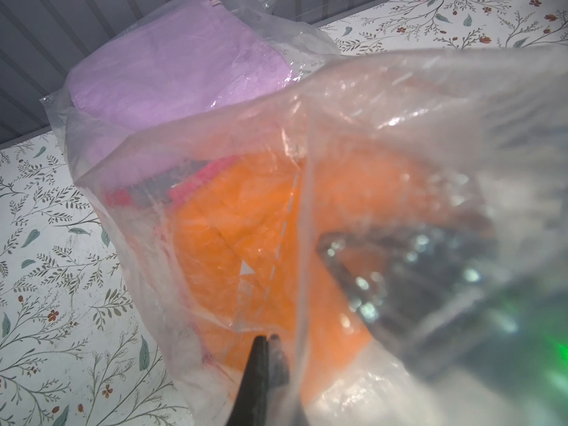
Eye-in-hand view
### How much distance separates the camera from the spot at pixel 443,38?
From where the picture was taken, the spot at pixel 443,38 is about 42.1 cm away.

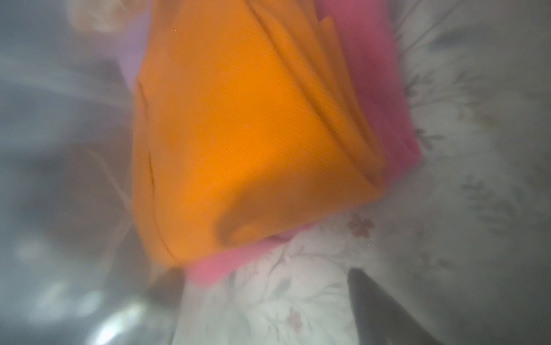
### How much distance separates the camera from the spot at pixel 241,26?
From where the picture was taken, the spot at pixel 241,26 is about 10.0 cm away.

